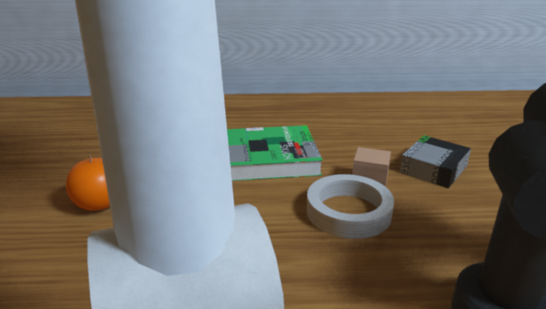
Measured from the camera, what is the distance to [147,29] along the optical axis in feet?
0.67

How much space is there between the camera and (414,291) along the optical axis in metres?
0.47

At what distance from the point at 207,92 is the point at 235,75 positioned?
2.579 ft

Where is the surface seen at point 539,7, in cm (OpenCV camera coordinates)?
(54.0, -29.8, 96.7)

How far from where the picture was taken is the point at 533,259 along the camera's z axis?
1.222ft

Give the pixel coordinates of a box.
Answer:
(435,161)

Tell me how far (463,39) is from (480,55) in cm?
5.6

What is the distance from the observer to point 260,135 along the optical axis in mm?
720

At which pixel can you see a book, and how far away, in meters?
(273, 153), 0.671 meters

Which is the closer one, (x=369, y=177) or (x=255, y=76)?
(x=369, y=177)

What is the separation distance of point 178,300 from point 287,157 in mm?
438

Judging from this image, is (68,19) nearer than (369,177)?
No

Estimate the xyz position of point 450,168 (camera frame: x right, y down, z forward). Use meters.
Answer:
(0.232, 0.018, 0.624)

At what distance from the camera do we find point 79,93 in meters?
1.00

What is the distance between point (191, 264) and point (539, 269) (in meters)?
0.29

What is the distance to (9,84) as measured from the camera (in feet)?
3.23

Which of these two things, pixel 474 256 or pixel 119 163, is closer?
pixel 119 163

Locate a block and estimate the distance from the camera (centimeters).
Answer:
(372, 164), 61.4 centimeters

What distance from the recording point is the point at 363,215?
21.19 inches

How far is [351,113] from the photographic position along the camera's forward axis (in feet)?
2.83
